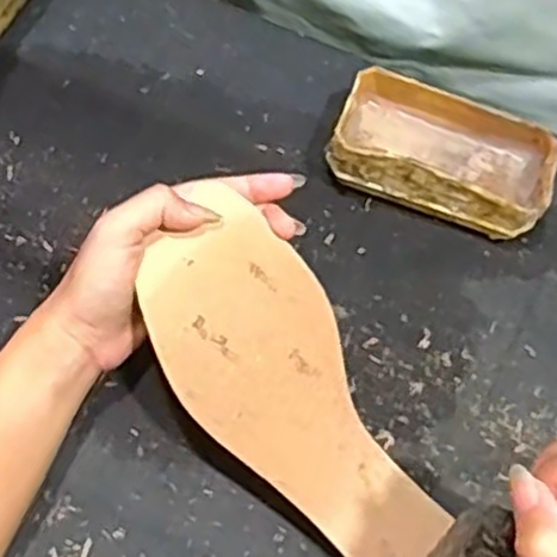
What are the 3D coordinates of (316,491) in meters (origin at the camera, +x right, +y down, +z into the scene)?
(0.017, 0.099, 0.395)

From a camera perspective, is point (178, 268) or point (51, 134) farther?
point (51, 134)

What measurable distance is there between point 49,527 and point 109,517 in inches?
1.14

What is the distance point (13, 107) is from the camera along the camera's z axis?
0.522 meters

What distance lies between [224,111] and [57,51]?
11.6 centimetres

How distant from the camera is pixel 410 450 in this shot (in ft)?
1.482

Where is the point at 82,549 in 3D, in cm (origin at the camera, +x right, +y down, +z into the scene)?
(-9.5, 13.0, 40.5)

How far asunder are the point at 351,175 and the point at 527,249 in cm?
11.4

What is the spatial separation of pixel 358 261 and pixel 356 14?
0.329 m

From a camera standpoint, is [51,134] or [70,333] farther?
[51,134]

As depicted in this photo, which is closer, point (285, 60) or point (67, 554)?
point (67, 554)

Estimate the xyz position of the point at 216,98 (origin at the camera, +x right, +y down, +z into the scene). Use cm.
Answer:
(-4.0, -11.6, 51.6)

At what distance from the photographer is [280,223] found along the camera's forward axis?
40.5cm

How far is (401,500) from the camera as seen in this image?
16.01 inches

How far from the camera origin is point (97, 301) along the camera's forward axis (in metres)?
0.377

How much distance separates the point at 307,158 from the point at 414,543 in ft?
0.745

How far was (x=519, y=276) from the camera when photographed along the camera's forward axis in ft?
1.625

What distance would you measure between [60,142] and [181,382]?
0.705ft

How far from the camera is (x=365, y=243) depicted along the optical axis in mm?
503

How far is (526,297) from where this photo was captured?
49.3 centimetres

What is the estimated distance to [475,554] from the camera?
13.50 inches
